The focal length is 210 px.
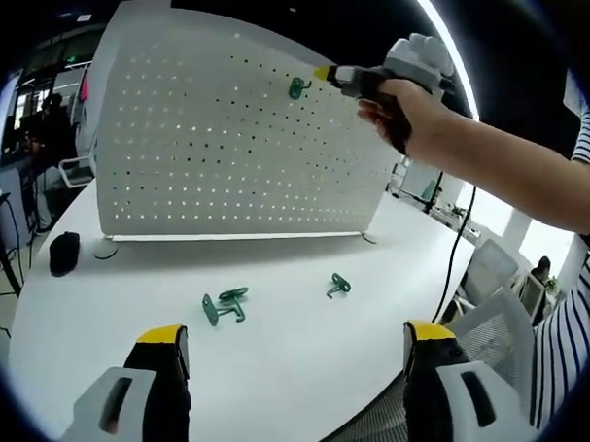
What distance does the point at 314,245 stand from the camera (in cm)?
48.5

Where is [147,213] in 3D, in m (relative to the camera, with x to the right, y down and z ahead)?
(-0.254, -0.016, 0.289)

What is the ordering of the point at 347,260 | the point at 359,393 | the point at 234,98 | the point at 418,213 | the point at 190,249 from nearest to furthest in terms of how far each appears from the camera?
the point at 359,393, the point at 234,98, the point at 190,249, the point at 347,260, the point at 418,213

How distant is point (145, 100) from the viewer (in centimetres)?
20.5

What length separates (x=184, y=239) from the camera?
1.150ft

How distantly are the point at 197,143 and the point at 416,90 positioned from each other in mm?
308

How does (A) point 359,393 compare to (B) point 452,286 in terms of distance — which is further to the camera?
(B) point 452,286

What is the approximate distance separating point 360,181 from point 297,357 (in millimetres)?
450

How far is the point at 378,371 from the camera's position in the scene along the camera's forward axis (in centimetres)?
20.3

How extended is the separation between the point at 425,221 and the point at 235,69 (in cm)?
151.5

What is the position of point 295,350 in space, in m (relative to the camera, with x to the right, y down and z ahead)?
(0.001, 0.158, 0.217)

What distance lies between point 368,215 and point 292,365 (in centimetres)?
52.4

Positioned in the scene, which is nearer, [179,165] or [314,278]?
[179,165]

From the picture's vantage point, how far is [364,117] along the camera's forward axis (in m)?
0.223

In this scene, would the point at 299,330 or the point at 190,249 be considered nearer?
the point at 299,330

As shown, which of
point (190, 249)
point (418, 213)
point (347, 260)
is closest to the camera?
point (190, 249)

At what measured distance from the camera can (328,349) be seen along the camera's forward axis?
0.750 feet

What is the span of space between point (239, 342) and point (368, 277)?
12.32 inches

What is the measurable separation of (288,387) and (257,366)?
1.64 inches

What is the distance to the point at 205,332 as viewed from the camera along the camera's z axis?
0.660ft

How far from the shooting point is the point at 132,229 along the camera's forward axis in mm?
283

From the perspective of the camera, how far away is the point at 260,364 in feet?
0.609

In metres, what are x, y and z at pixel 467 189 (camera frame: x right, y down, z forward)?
(4.107, -0.802, 3.604)
